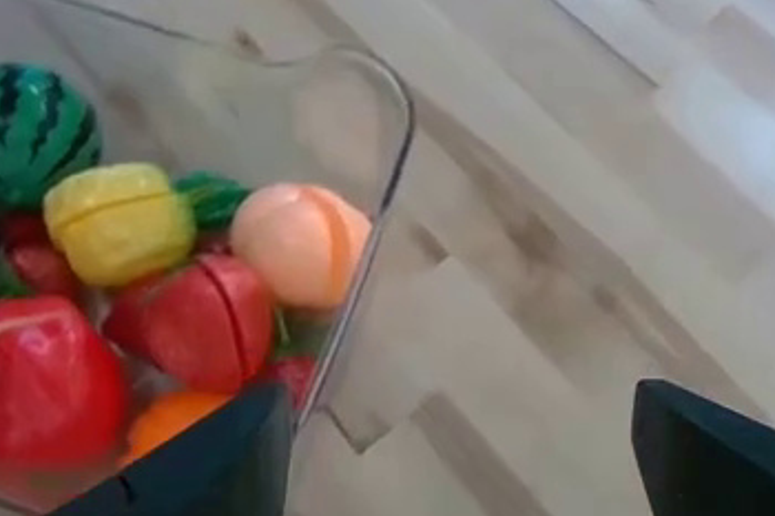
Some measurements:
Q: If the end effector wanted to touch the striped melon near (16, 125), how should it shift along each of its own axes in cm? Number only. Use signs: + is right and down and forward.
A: -16, -2, +18
